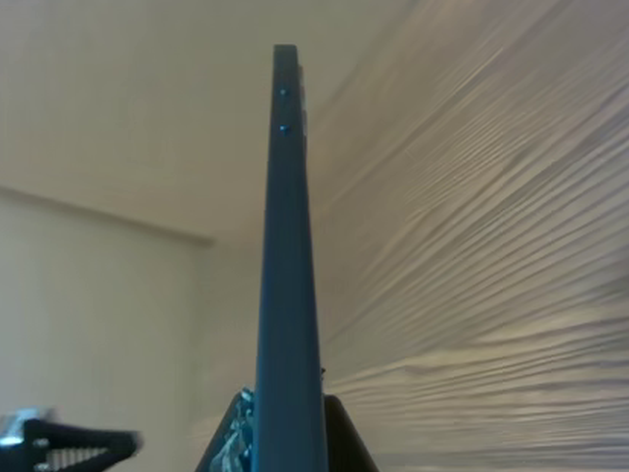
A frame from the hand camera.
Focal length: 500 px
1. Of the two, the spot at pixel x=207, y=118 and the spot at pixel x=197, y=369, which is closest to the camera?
The spot at pixel x=207, y=118
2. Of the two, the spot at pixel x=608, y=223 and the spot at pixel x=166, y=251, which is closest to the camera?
The spot at pixel x=608, y=223
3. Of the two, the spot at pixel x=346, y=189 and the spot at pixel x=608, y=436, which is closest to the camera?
The spot at pixel x=608, y=436
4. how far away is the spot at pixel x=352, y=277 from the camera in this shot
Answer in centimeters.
53.5 centimetres
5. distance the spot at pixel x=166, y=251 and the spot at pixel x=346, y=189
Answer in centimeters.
63.4 centimetres
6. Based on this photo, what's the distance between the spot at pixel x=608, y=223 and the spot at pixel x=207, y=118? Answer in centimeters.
57.1 centimetres
